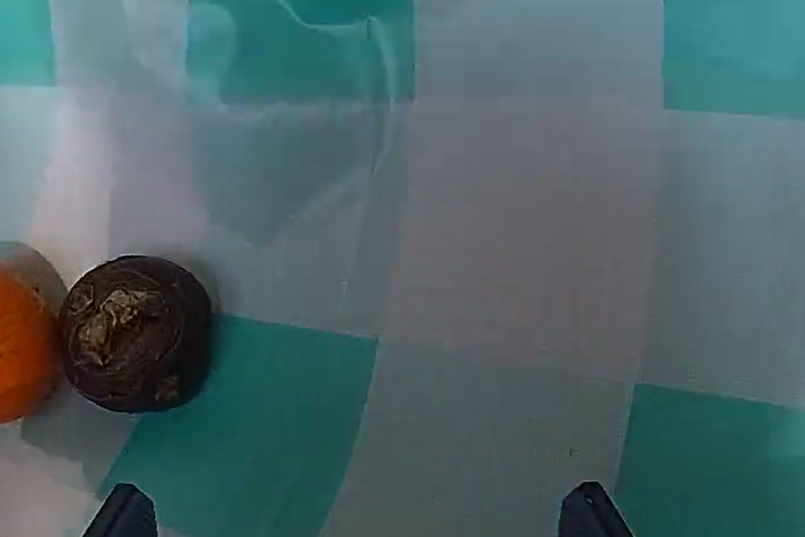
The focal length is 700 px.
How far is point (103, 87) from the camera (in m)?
0.18
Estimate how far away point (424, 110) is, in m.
0.15
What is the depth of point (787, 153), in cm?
11.6
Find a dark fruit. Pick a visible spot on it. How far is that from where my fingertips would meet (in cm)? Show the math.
Where the fingertips would meet: pixel (364, 511), depth ≈ 12.9 cm
Dark fruit: pixel (137, 318), depth ≈ 15.7 cm
Ahead = object depth − fingertip depth = 15.7 − 12.9 = 2.8 cm
Right of the fingertips ≈ -5.3 cm
Down from the fingertips ≈ -3.7 cm
Total distance = √(ahead² + right² + down²) = √(2.8² + (-5.3)² + (-3.7)²) = 7.0 cm
